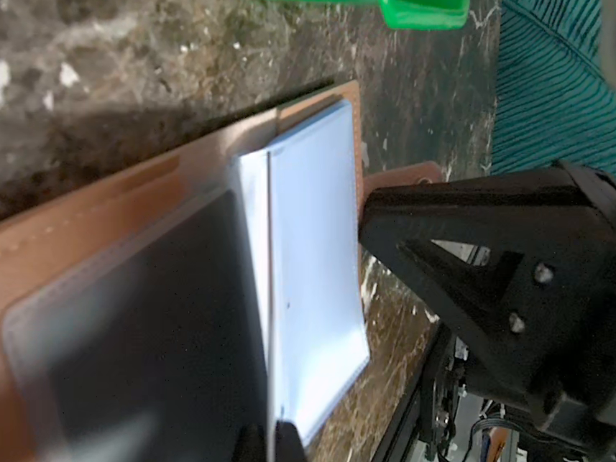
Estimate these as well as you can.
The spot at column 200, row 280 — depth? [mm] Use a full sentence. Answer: From the lens, the spot at column 200, row 280 is about 103 mm away.
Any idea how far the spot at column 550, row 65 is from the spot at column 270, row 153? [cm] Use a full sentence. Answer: The estimated distance from the spot at column 270, row 153 to the spot at column 550, row 65 is 61 cm.
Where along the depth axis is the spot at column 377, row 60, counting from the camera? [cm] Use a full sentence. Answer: Looking through the camera, the spot at column 377, row 60 is about 21 cm away.
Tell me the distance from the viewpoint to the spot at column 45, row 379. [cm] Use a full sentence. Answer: Along the camera's viewing axis, the spot at column 45, row 379 is 7 cm out.
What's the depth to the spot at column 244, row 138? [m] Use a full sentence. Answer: Looking through the camera, the spot at column 244, row 138 is about 0.12 m away.
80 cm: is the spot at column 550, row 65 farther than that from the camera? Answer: No.
